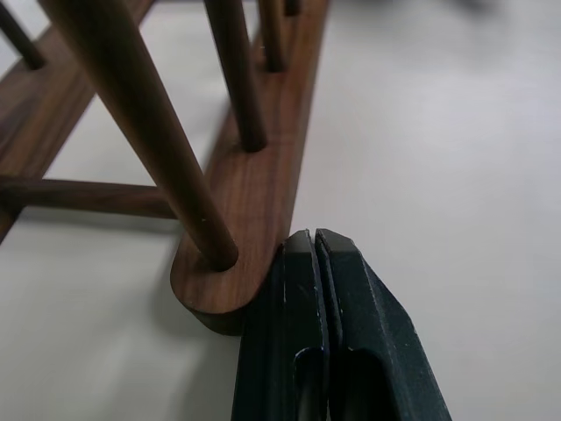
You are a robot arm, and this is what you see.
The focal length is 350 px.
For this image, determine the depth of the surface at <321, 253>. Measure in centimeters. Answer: 8.0
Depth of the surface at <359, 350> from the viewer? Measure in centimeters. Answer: 5.7
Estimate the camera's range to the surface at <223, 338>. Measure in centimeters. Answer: 9.1
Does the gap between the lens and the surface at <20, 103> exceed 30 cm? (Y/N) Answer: N
